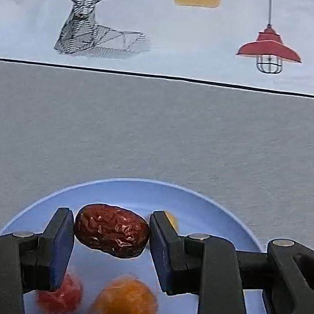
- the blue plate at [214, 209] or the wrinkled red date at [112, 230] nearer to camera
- Comparing how far the blue plate at [214, 209] and the wrinkled red date at [112, 230] are from the camera, the nearer is the wrinkled red date.
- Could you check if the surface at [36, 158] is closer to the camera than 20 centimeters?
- No.
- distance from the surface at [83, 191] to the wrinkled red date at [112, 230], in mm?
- The Euclidean distance from the surface at [83, 191] to the wrinkled red date at [112, 230] measures 152 millimeters.
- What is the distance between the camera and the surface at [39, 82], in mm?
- The depth of the surface at [39, 82] is 419 millimeters.
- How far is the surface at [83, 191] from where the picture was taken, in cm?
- Along the camera's viewing axis, the surface at [83, 191] is 28.3 centimeters out.
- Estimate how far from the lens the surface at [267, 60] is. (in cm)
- The camera is separated from the surface at [267, 60] by 43.5 centimeters.
